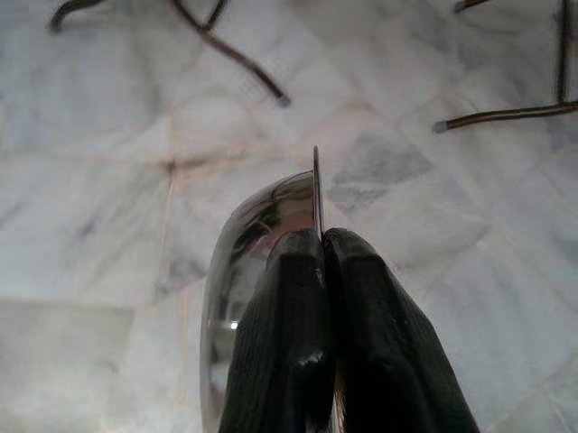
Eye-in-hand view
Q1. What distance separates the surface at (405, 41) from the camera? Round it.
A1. 98 cm

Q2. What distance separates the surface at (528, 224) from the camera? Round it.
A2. 83 cm

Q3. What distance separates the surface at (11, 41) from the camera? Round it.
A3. 92 cm

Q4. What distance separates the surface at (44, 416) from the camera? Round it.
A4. 63 cm

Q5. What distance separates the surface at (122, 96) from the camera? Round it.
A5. 88 cm

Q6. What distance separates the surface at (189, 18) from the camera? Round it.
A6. 75 cm

